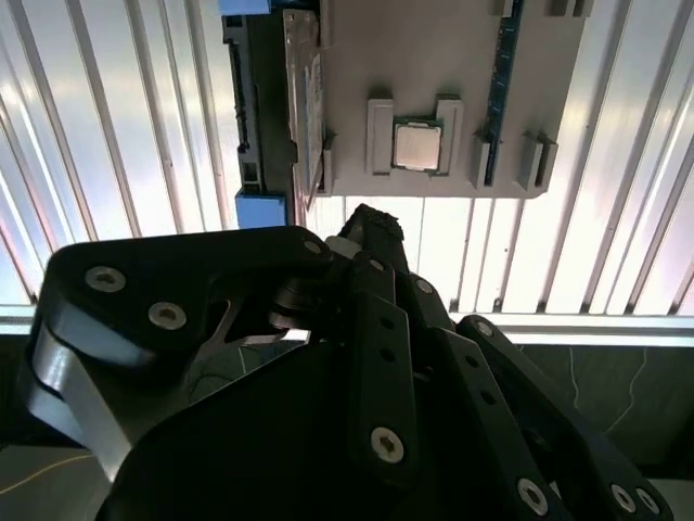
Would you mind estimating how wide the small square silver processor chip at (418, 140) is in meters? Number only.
0.031
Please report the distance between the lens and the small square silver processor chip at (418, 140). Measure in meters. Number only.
0.303
